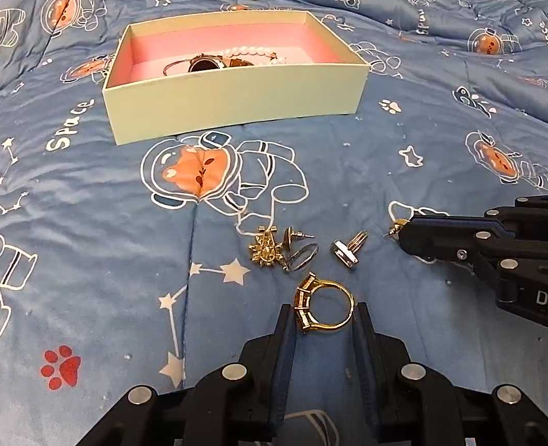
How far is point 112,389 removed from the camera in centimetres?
10.1

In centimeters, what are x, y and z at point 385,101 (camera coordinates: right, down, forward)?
(10.2, -11.6, 26.9)

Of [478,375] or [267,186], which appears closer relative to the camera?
[478,375]

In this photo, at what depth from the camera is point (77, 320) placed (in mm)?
118

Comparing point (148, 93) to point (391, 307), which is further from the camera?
point (148, 93)

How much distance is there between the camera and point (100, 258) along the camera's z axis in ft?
0.47

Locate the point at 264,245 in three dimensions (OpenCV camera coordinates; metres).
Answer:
(-0.005, 0.011, 0.157)

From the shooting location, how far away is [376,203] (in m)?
0.18

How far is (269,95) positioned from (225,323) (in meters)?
0.16

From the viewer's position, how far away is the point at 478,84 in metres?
0.31

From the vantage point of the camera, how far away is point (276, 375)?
8.1 cm

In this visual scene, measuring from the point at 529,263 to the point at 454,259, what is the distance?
0.04 meters

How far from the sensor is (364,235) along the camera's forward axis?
0.16 meters

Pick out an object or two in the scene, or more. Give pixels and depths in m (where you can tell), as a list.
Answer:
- gold ring (323, 308)
- open pale green box (233, 100): 0.214 m
- silver ring (303, 258)

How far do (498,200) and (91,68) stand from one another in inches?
17.02

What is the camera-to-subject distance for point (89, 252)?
0.471 ft

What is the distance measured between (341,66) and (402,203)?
11.4cm

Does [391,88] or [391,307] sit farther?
[391,88]
